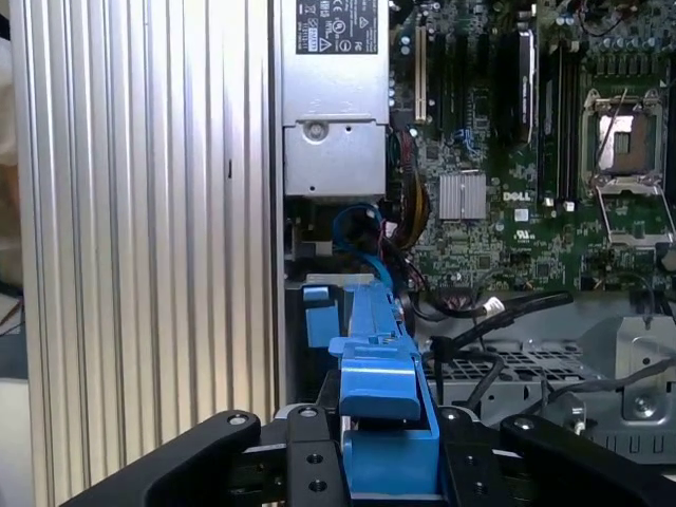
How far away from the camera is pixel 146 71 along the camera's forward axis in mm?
416

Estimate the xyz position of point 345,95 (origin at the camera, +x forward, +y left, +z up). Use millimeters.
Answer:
(254, -4, 99)

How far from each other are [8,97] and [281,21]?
40.5 cm

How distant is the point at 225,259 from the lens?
1.401ft

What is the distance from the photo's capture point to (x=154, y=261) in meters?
0.430

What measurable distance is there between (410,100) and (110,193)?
31.4 cm

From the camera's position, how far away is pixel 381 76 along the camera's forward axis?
25.3 centimetres

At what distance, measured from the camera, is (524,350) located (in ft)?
1.383

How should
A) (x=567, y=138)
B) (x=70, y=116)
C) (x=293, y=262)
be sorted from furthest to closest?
(x=70, y=116) → (x=567, y=138) → (x=293, y=262)

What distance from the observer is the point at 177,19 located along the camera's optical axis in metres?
0.412

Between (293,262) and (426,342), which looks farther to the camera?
(426,342)

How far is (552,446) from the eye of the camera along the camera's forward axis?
0.332ft

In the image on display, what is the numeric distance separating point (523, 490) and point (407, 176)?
25.3cm

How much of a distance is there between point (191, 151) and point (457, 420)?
0.389 m

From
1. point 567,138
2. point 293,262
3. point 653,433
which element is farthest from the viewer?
point 567,138

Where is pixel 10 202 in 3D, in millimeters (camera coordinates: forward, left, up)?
(616, 490, 83)

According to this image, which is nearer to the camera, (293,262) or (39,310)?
(293,262)

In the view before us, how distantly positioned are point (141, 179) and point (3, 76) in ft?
0.693

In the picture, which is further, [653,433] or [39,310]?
[39,310]

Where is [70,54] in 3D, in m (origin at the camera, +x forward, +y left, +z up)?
(0.416, 0.271, 0.205)

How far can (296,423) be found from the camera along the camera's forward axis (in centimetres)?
10.8

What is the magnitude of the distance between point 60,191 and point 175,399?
0.245 meters

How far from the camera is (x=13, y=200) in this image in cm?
61.2
